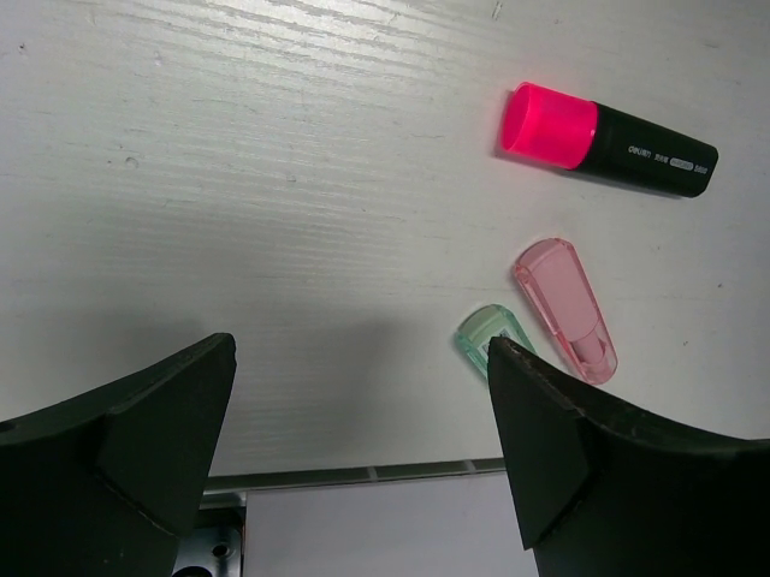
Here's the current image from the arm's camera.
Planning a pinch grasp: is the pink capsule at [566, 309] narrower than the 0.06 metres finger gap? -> Yes
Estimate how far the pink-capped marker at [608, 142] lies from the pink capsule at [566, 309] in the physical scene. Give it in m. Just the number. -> 0.073
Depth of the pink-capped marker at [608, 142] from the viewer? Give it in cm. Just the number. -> 18.6
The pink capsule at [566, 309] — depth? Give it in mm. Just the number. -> 213
